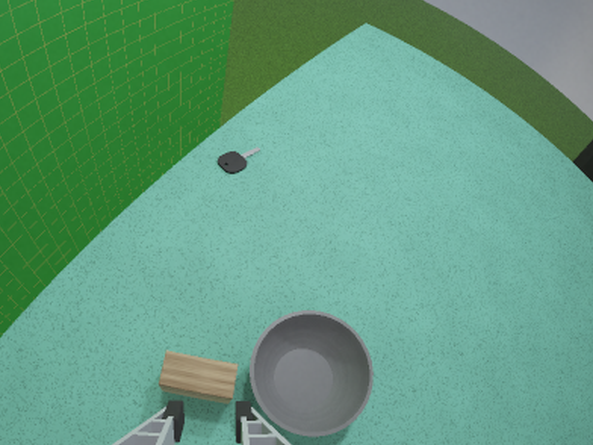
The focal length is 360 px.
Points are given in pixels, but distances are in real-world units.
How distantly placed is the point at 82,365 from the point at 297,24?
228.7 cm

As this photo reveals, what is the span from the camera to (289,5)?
7.401 feet

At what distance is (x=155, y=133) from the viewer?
87.6cm

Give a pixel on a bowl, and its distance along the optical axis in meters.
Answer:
[310, 373], 0.260 meters

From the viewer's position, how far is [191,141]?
3.550 ft

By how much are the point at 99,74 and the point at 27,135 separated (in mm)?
184

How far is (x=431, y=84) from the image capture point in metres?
0.620

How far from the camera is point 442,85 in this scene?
63.2 cm

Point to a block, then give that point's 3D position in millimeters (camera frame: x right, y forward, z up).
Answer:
(198,377), at (-61, 210, -100)

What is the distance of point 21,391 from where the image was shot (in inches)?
7.44

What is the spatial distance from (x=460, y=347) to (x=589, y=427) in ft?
0.843

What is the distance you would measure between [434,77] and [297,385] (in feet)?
2.069

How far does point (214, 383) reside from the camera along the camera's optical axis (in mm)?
210

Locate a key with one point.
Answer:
(235, 161)

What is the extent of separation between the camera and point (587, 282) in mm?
441

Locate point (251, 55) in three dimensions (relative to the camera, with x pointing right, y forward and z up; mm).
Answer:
(-197, 1679, 853)

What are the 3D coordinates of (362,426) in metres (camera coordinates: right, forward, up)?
(0.058, 0.249, -0.158)
